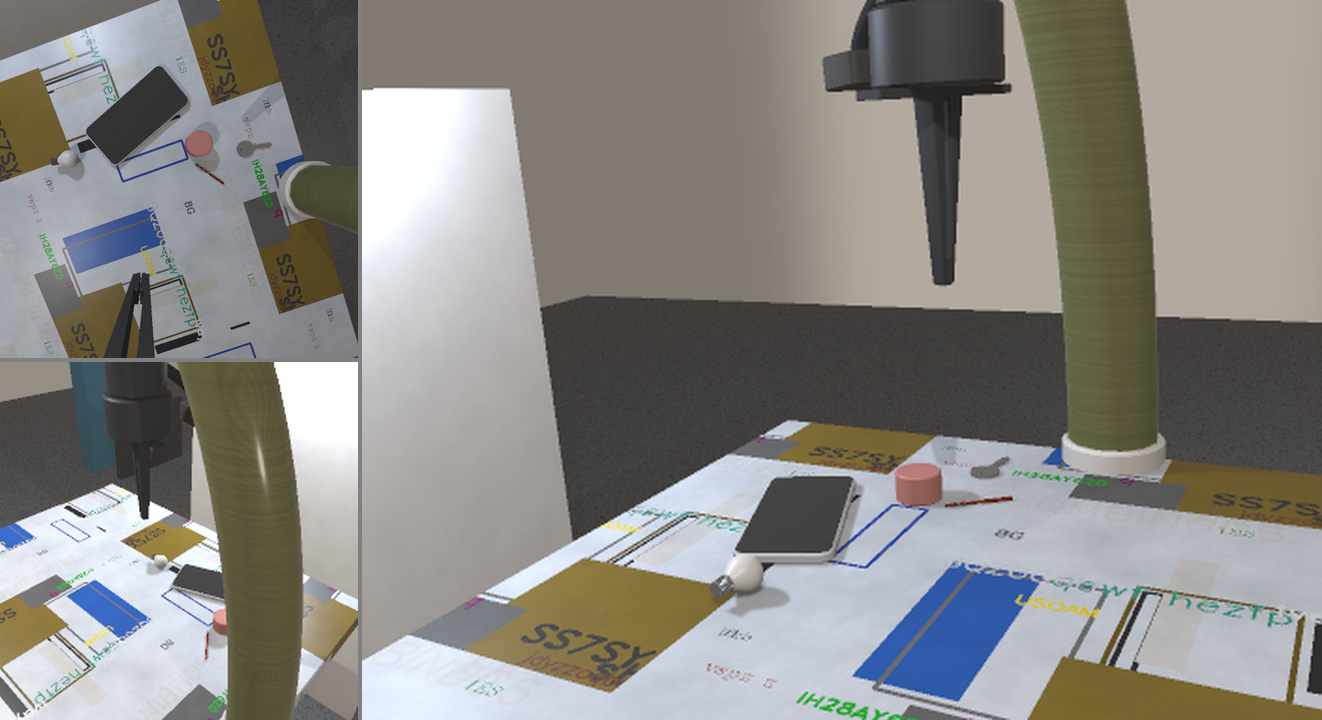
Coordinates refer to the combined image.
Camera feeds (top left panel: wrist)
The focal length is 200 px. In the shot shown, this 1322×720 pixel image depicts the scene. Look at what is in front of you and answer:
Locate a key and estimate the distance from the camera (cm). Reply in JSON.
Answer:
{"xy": [249, 148], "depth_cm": 33.9}

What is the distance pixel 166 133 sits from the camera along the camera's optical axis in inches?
12.77

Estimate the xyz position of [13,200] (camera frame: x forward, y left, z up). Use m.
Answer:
(0.304, 0.270, -0.035)

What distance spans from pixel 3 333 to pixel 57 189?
0.272 m

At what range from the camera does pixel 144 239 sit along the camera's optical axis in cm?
33.4

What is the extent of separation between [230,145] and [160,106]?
0.127m

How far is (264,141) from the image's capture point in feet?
1.127

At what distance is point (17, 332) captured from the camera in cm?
32.2

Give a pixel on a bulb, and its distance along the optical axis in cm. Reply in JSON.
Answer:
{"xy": [65, 159], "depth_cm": 28.4}

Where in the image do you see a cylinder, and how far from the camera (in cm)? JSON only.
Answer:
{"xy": [198, 143], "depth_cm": 30.7}

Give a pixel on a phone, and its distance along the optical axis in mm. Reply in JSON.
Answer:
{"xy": [137, 116], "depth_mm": 309}

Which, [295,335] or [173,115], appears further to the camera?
[295,335]

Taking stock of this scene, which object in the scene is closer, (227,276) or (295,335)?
(227,276)

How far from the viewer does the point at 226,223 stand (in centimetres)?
34.8

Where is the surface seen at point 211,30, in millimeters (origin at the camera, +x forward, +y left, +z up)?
(320, -48, 228)

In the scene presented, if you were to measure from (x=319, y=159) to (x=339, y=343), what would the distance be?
1021 mm

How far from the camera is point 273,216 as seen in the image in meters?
0.356

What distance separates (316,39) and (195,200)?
129.7 cm

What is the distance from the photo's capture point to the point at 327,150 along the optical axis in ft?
3.940

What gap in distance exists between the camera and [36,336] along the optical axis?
327 mm

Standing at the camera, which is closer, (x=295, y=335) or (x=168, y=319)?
(x=168, y=319)
